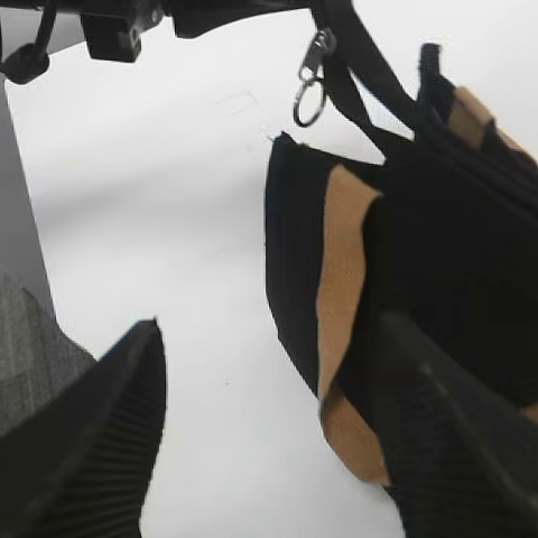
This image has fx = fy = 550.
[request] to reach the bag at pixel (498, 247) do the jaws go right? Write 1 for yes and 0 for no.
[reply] 1
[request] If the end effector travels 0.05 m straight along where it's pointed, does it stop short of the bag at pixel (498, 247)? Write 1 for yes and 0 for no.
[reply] 1
